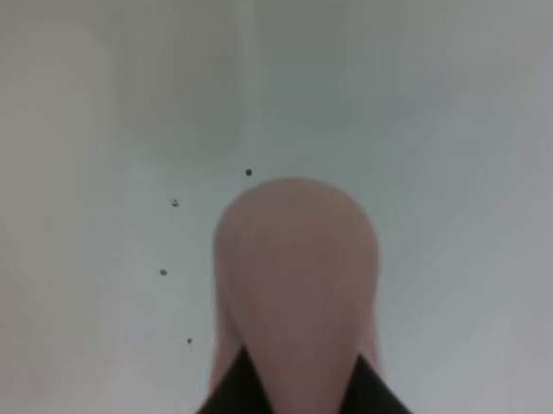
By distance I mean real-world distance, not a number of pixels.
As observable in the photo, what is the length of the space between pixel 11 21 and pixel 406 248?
18.9cm

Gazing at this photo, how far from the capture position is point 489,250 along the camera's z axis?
0.261 metres

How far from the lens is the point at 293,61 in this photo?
0.783 ft

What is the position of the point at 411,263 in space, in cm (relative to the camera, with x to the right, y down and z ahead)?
(6.0, 2.5, 26.1)

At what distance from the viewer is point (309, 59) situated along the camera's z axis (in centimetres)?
23.9

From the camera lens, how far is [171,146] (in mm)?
244

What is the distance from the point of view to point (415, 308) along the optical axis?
0.266 meters

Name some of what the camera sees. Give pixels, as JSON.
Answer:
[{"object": "peach", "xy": [296, 277]}]

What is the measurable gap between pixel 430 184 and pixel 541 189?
4.9 cm

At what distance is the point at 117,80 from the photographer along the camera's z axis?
0.778 ft

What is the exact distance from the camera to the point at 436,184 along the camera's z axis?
0.253 metres

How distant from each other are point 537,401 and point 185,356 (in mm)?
168

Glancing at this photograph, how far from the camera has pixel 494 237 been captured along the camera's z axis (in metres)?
0.260

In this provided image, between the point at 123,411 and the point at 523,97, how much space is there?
226 mm

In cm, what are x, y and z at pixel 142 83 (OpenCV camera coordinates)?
(-5.5, -5.1, 23.8)
